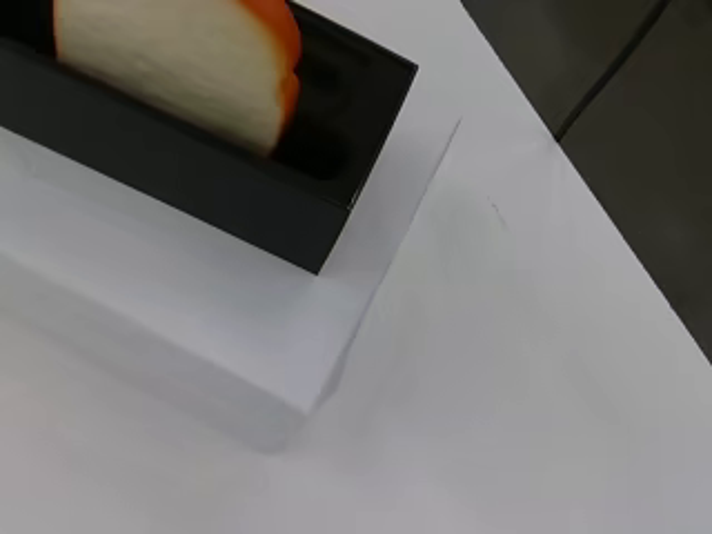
depth from camera for the spot at pixel column 343, row 417
[centimeters] Round it.
=> about 43 centimeters
is the spot at pixel column 470, row 41 more distant from the lens than the spot at pixel column 134, row 252
=> yes
In this image, which is closer: the spot at pixel column 446, row 499 or the spot at pixel column 388, row 25?
=> the spot at pixel column 446, row 499
Depth reading at the spot at pixel column 170, row 23, in centimeters? Round it.
=> about 27 centimeters
Find the real distance, not the image one, between the spot at pixel column 170, row 23 and the spot at pixel column 446, row 499. [centimeters] Round it.
=> about 32 centimeters
How far off is the spot at pixel column 134, row 252 from the spot at pixel column 541, row 397, in centimeters? Round it.
=> about 30 centimeters
